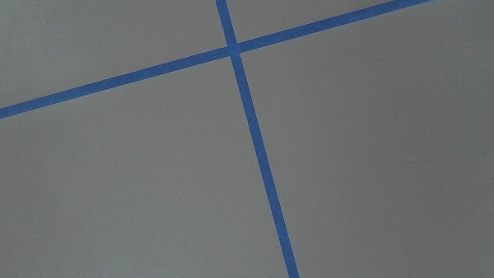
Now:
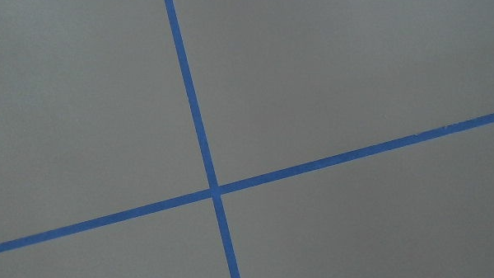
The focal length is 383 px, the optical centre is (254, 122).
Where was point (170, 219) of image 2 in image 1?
[184, 80]
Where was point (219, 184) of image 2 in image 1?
[238, 41]
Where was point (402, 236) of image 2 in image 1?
[444, 96]
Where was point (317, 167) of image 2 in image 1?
[351, 20]
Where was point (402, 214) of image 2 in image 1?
[445, 73]
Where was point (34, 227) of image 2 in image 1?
[29, 92]
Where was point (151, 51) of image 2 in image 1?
out of view
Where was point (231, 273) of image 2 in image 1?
[253, 138]
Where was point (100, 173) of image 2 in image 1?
[100, 30]
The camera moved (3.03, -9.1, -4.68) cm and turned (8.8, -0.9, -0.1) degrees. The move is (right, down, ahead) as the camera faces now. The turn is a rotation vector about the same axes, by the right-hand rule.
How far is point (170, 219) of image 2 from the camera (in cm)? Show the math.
Match in image 1: (184, 80)
Lens distortion: small
With the camera's turn undone = (184, 80) rotated by (-8.8, 0.9, 0.1) degrees = (191, 139)
Shift in y = 139 - 219 = -80 px
Pixels from centre = 139 - 122 = 17 px
Depth = (focal length * move down - pixels from centre * move ahead) / shift = (383 * (-9.1) - 17 * (-4.68)) / (-80) = (-3485.3 - (-79.56)) / (-80) = -3405.74 / (-80) = 42.6 cm
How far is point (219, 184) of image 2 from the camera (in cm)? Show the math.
Match in image 1: (238, 41)
Lens distortion: small
With the camera's turn undone = (238, 41) rotated by (-8.8, 0.9, 0.1) degrees = (244, 101)
Shift in y = 101 - 184 = -83 px
Pixels from centre = 101 - 122 = -21 px
Depth = (focal length * move down - pixels from centre * move ahead) / shift = (383 * (-9.1) - (-21) * (-4.68)) / (-83) = (-3485.3 - 98.28) / (-83) = -3583.58 / (-83) = 43.2 cm
